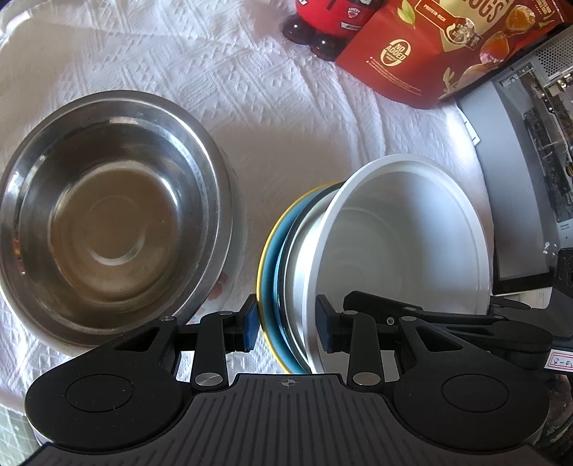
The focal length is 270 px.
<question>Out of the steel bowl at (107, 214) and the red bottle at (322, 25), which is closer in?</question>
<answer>steel bowl</answer>
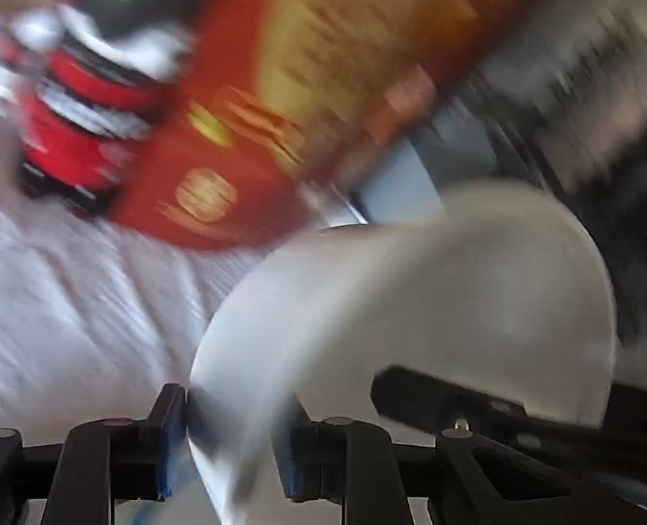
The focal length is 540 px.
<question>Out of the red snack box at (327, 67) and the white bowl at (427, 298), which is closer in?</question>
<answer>white bowl</answer>
